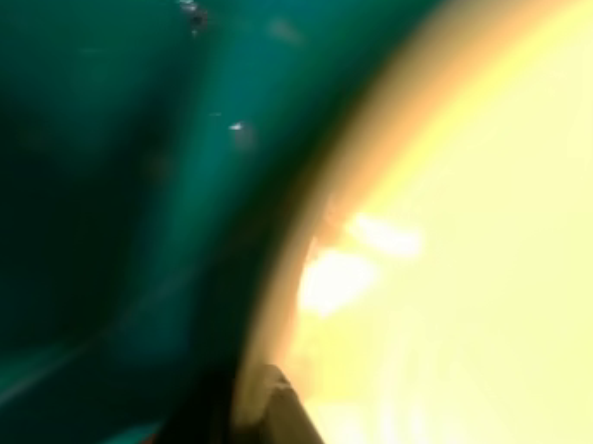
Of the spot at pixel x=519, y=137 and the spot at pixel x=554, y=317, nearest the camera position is the spot at pixel x=519, y=137.
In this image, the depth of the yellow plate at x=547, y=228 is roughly 0.115 meters.
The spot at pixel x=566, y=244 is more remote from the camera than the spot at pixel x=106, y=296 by 0.024 meters.
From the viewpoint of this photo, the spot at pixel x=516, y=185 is 0.108 meters away.
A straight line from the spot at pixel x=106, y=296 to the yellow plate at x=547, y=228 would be 0.084 meters long.
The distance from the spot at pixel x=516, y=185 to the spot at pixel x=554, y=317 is 0.034 meters.
